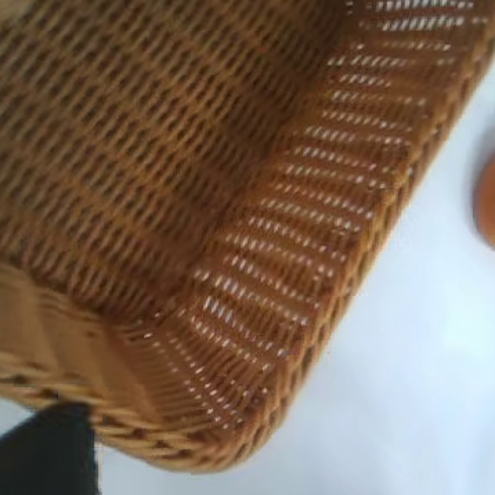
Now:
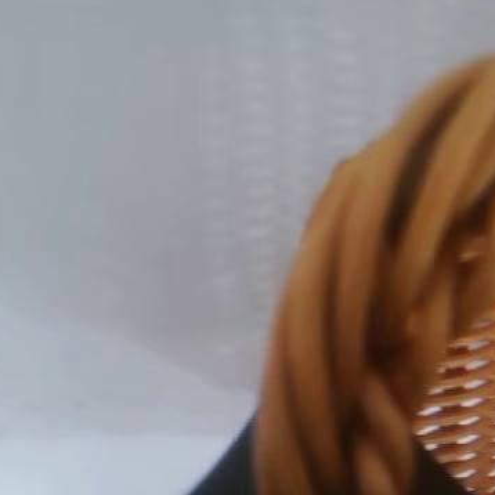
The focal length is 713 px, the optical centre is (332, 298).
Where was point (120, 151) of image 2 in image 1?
out of view
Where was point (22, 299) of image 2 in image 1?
out of view
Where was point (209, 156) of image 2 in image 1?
out of view
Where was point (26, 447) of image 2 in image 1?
out of view
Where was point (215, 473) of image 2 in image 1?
on the gripper
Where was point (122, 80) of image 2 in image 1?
out of view
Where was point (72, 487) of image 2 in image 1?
out of view
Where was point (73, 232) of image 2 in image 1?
out of view
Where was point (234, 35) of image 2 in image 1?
out of view
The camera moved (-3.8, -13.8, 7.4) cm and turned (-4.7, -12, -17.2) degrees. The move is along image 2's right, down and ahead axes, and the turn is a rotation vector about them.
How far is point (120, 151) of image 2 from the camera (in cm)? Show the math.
Same point in image 1: out of view, so can't triangulate
Depth ≈ 19.1 cm
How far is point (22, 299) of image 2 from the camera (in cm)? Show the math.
Same point in image 1: out of view, so can't triangulate
Depth ≈ 19.8 cm
